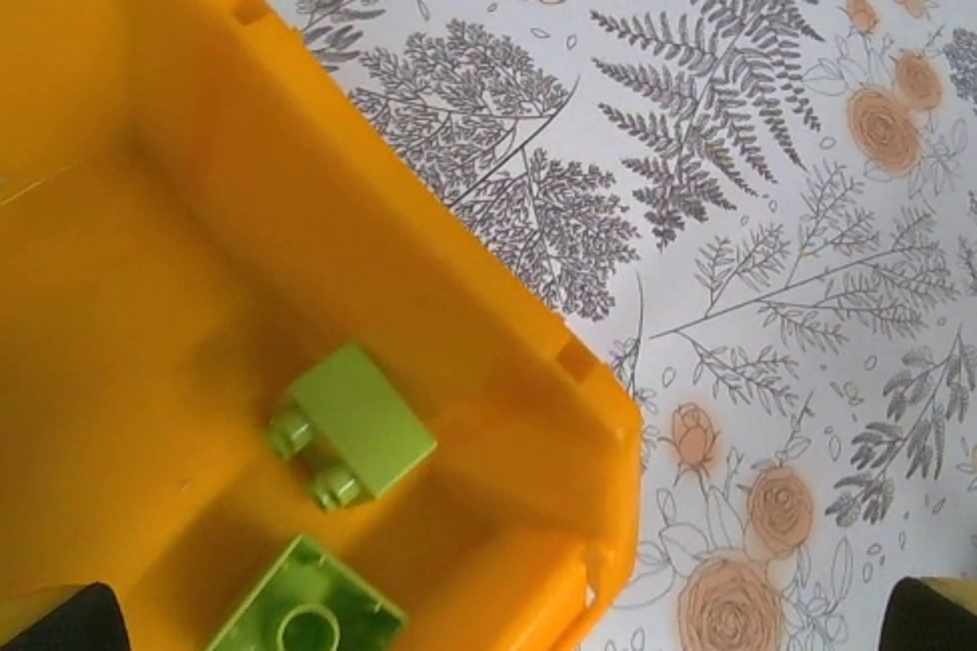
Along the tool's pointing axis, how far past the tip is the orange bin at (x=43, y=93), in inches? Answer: 3.9 inches
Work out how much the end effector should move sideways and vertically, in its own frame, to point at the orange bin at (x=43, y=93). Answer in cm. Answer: 9.5 centimetres left, 4.6 centimetres up
